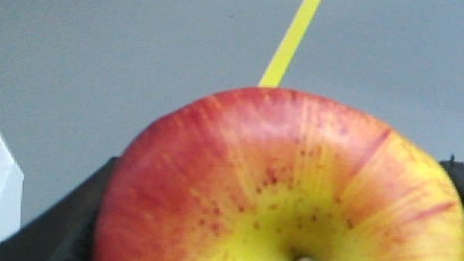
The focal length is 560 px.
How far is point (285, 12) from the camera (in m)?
1.892
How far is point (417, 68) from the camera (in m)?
1.624
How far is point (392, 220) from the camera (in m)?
0.093
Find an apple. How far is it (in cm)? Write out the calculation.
Location: (272, 220)
Endpoints: (97, 219), (463, 219)
Apparent size = 463 - 97 = 366 px
True size ~ 6.1 cm
Distance from the camera = focal length * true size / apparent size = 560 * 6.1 / 366 = 9.3 cm
